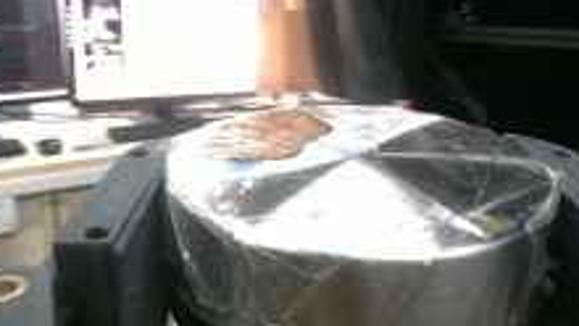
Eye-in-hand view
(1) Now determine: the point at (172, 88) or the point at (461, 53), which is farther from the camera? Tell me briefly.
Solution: That would be the point at (172, 88).
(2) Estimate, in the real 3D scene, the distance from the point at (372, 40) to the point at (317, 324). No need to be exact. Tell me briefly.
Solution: Around 1.5 metres.
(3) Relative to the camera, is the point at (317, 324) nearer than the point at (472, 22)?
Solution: Yes.
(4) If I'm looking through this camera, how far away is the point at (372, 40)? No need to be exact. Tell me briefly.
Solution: Looks like 1.5 metres.
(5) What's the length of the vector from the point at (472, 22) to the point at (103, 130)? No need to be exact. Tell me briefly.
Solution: I'd say 1.1 metres.
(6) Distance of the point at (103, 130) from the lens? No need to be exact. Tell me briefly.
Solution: Looks like 1.7 metres.
